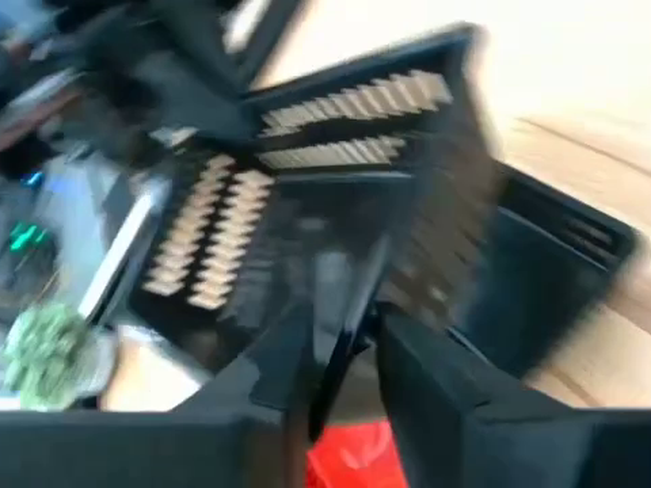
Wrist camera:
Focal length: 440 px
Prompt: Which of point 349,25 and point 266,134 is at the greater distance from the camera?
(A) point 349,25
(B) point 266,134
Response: A

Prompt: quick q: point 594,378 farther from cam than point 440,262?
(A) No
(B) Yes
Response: B

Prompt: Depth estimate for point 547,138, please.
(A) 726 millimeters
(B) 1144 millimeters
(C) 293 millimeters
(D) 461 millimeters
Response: C

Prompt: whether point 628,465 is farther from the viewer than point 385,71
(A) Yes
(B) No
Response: B

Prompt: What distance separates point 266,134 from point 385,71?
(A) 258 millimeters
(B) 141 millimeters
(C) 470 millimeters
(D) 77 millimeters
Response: D

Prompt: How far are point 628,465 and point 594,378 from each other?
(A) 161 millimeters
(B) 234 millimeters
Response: B

